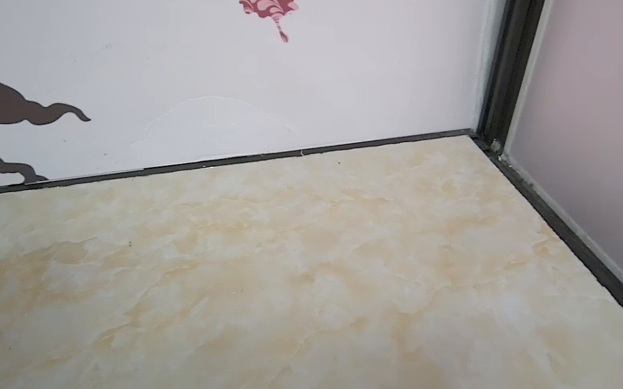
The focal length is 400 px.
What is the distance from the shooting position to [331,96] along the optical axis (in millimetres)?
496

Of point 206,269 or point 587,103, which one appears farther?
point 587,103

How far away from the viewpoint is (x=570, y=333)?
0.28 metres

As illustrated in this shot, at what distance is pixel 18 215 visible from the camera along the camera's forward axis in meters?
0.42

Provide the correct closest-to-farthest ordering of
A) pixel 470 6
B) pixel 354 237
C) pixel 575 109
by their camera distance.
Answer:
pixel 354 237, pixel 575 109, pixel 470 6

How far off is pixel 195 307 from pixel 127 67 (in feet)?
0.87

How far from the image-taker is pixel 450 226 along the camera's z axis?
1.230 feet

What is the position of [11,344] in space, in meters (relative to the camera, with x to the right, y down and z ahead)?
(-0.217, 0.102, 0.306)

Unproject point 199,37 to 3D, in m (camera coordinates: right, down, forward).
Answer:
(-0.118, -0.157, 0.441)

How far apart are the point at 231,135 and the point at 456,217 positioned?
28.1cm

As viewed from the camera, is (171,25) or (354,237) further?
(171,25)

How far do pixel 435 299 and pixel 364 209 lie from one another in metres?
0.12

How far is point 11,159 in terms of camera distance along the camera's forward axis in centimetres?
47.2

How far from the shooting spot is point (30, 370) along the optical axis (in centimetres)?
28.9

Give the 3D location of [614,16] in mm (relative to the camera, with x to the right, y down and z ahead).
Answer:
(282, -154, 353)

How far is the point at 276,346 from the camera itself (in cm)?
28.9

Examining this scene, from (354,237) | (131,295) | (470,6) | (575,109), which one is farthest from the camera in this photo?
(470,6)

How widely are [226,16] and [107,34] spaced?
4.74 inches

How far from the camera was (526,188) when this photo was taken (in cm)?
48.0

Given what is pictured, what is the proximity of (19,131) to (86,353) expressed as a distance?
0.28 metres

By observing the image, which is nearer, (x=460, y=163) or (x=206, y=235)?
(x=206, y=235)

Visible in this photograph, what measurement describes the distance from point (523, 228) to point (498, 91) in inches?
8.15

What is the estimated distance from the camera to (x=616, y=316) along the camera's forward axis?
289mm
